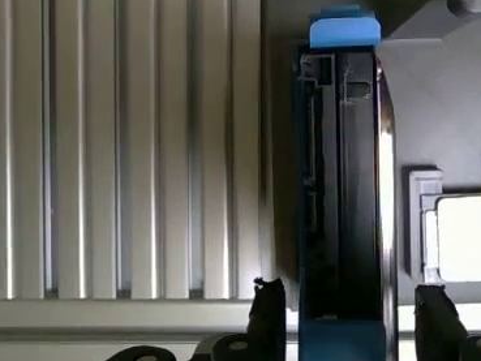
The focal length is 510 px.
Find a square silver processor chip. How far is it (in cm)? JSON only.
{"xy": [473, 232], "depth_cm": 25.6}
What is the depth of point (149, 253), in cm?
27.9
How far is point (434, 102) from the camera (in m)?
0.270
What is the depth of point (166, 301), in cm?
27.8
